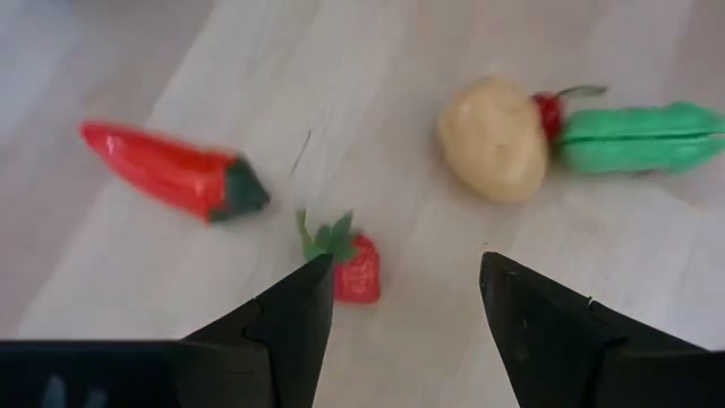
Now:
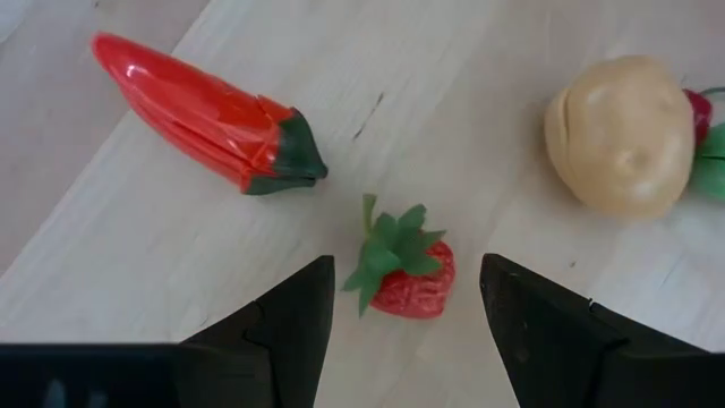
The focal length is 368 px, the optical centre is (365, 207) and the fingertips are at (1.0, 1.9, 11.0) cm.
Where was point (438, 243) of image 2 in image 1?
[360, 236]
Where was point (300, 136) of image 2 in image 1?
[243, 175]
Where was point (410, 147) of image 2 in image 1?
[338, 169]
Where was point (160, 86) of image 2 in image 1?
[133, 154]
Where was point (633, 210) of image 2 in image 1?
[511, 194]
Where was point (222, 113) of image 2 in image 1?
[181, 167]
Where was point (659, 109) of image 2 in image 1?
[509, 114]
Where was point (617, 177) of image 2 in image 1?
[493, 171]
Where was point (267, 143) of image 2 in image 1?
[218, 183]
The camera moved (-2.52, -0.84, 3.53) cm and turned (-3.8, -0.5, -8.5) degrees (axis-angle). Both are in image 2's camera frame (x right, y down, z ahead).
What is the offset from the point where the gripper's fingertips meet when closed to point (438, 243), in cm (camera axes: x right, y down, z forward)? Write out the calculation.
Same point in image 1: (360, 236)
Lens distortion: small
Corrected for the turn = (360, 236) rotated by (3.8, 0.5, 8.5) degrees = (361, 211)
Shift in x = 361 − 438 = -77 px
Pixels from centre = 361 − 365 = -4 px
Depth = (focal length × move right − pixels from centre × move ahead) ÷ shift = (368 × (-2.52) − (-4) × 3.53) ÷ (-77) = (-927.36 − (-14.12)) ÷ (-77) = -913.24 ÷ (-77) = 11.9 cm
Right of the camera = (x − centre x) × depth ÷ focal length = (438 − 365) × 11.9 ÷ 368 = 2.4 cm
Down from the camera = (y − centre y) × depth ÷ focal length = (243 − 207) × 11.9 ÷ 368 = 1.2 cm
From the fingertips = (right, down, depth) − fingertips = (2.4, 1.2, 11.9) − (1.0, 1.9, 11.0) = (1.4, -0.7, 0.9) cm
Is that point where the fingertips would close? maybe
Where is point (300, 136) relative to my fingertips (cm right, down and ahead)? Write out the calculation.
Same point in image 1: (243, 175)
Lens distortion: small
Corrected for the turn = (243, 175) rotated by (3.8, 0.5, 8.5) degrees = (253, 133)
Shift in x = 253 − 300 = -47 px
Pixels from centre = 253 − 365 = -112 px
Depth = (focal length × move right − pixels from centre × move ahead) ÷ shift = (368 × (-2.52) − (-112) × 3.53) ÷ (-47) = (-927.36 − (-395.36)) ÷ (-47) = -532 ÷ (-47) = 11.3 cm
Right of the camera = (x − centre x) × depth ÷ focal length = (300 − 365) × 11.3 ÷ 368 = -2.0 cm
Down from the camera = (y − centre y) × depth ÷ focal length = (136 − 207) × 11.3 ÷ 368 = -2.2 cm
From the fingertips = (right, down, depth) − fingertips = (-2.0, -2.2, 11.3) − (1.0, 1.9, 11.0) = (-3.0, -4.1, 0.3) cm
Is that point where the fingertips would close? no
